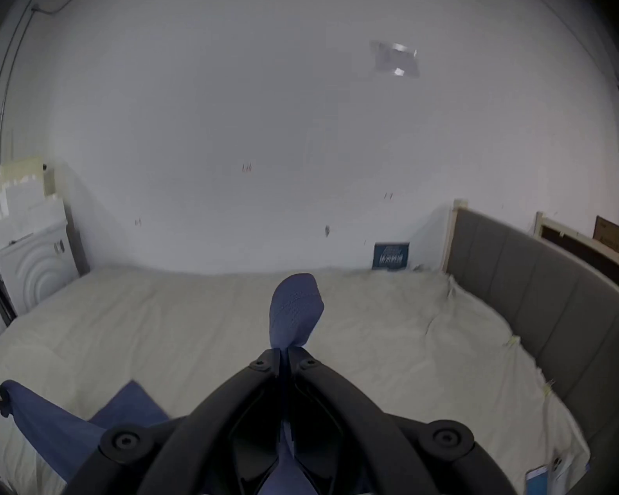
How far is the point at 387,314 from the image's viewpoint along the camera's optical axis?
0.668 metres

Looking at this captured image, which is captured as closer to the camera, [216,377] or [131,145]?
[216,377]

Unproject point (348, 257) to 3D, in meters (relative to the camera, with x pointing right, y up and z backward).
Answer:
(0.184, -0.047, -1.030)

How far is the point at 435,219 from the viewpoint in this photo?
3.193ft

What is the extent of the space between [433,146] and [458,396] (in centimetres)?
96.2

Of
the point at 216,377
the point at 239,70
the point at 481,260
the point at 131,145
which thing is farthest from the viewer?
the point at 131,145

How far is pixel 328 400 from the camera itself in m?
0.063

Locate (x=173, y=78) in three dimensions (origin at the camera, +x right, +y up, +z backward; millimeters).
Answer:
(-618, 816, -719)

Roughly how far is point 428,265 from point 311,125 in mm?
868

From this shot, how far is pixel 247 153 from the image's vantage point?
87.1 centimetres

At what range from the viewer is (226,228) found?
976 mm

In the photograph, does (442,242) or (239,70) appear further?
(442,242)

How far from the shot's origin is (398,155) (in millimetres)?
881

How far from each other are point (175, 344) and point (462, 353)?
79.9 centimetres

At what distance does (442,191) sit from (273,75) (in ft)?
3.015

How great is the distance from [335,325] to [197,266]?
30.45 inches

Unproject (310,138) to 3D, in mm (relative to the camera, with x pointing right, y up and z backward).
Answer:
(13, 451, -858)

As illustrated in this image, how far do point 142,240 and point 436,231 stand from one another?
153.4 centimetres

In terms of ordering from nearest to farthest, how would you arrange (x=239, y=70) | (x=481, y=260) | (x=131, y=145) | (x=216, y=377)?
(x=216, y=377) < (x=481, y=260) < (x=239, y=70) < (x=131, y=145)

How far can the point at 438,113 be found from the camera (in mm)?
804

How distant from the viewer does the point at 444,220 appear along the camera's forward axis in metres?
0.975

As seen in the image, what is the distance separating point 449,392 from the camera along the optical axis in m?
0.367

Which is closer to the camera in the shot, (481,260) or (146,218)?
(481,260)
